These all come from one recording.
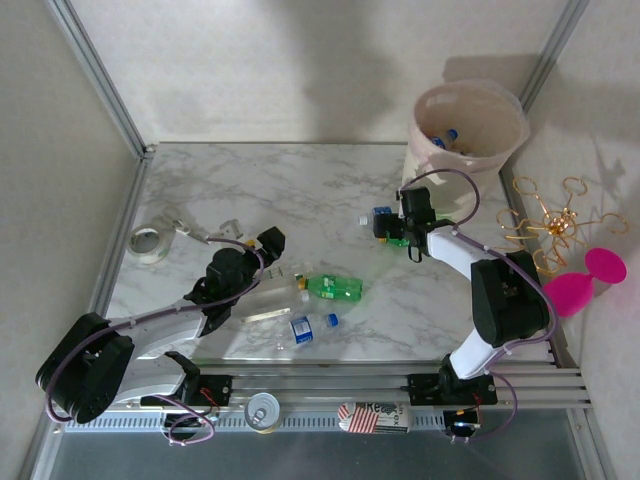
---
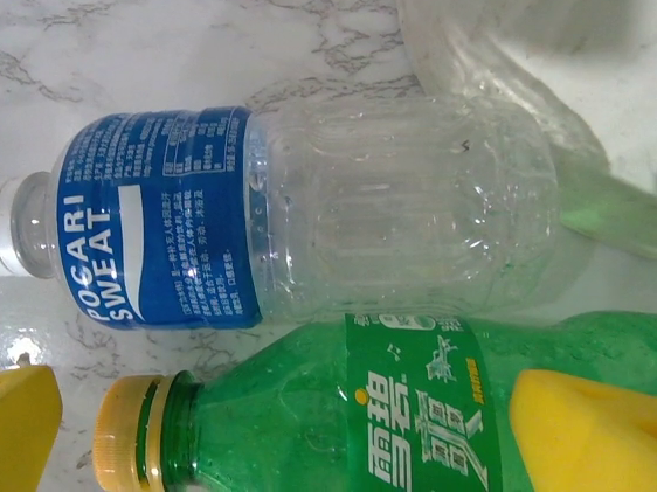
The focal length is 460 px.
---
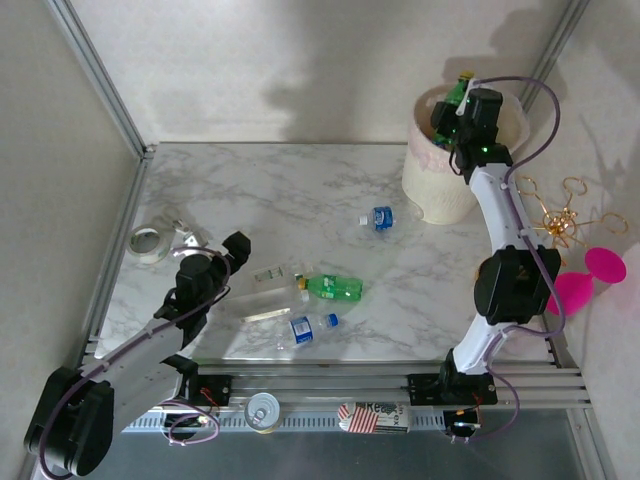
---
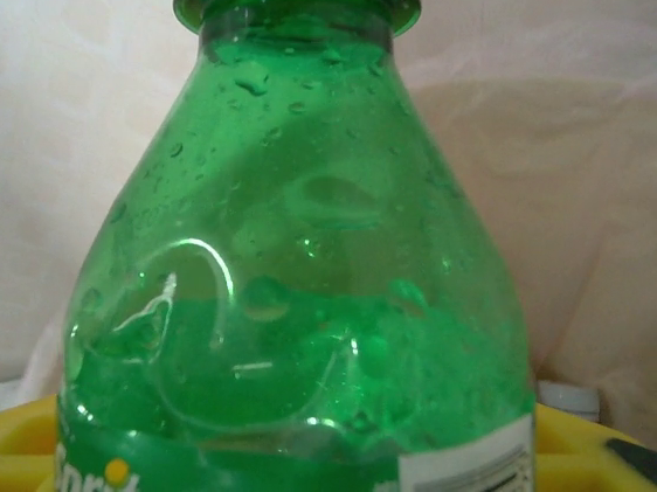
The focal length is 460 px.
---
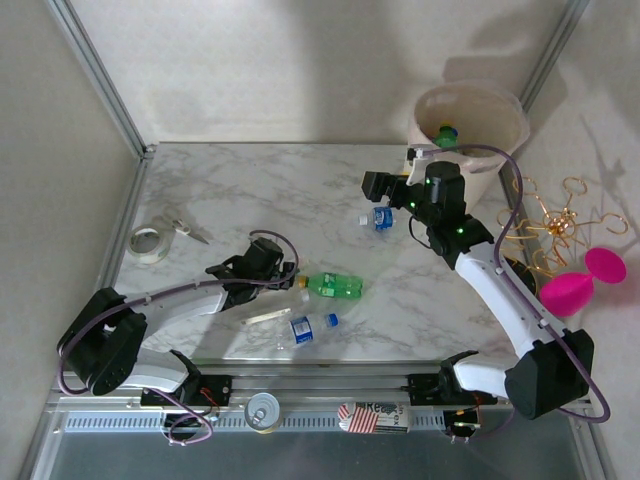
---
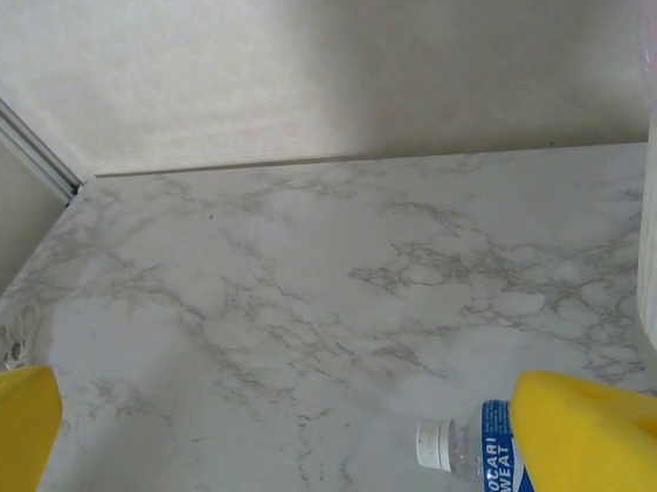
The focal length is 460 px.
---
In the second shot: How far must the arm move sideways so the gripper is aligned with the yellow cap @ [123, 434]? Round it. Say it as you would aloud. four centimetres to the left
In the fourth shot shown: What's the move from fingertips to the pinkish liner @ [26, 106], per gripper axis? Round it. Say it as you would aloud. sixteen centimetres to the left, then two centimetres up, then twenty-one centimetres forward
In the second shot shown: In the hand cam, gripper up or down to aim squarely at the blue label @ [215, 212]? up
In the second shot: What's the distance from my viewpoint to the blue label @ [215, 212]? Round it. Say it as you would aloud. eleven centimetres
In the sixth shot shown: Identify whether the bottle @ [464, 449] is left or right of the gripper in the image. right
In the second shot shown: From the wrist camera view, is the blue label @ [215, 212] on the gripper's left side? yes
